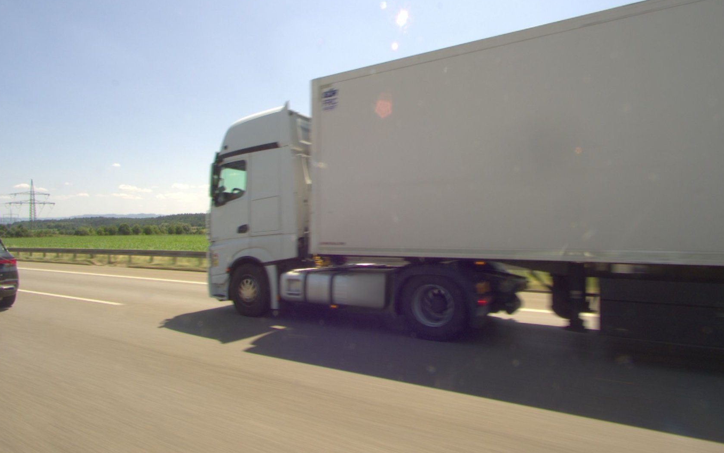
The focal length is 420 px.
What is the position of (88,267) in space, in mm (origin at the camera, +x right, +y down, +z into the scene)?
(-13404, 1928, 20475)

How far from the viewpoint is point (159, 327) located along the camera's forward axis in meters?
6.96

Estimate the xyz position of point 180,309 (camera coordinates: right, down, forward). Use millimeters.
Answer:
(-3763, 1645, 8675)

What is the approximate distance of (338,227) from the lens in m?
6.90

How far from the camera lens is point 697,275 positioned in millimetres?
5004

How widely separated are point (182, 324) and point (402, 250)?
13.0ft

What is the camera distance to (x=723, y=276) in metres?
4.75

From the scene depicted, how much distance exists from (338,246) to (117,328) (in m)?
3.88

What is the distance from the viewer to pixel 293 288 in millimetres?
7325

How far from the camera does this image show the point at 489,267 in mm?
7136

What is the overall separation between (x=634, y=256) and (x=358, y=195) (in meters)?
3.75

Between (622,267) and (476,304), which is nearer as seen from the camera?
(622,267)

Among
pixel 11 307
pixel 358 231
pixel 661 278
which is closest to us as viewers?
pixel 661 278

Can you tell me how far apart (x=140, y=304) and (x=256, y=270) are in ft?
11.2

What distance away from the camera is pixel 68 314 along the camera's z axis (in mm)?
8100

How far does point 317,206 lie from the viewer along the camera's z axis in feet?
23.5

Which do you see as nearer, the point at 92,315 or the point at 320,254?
the point at 320,254

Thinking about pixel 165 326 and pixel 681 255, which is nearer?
pixel 681 255

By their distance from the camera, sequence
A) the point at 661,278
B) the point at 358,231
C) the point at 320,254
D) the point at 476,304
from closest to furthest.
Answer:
the point at 661,278 → the point at 476,304 → the point at 358,231 → the point at 320,254

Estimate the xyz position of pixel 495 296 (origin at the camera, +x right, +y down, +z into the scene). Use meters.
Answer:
(1.86, 0.94, 5.86)

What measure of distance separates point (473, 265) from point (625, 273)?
6.96 ft

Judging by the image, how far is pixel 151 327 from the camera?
690 cm

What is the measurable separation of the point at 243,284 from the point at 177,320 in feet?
4.26
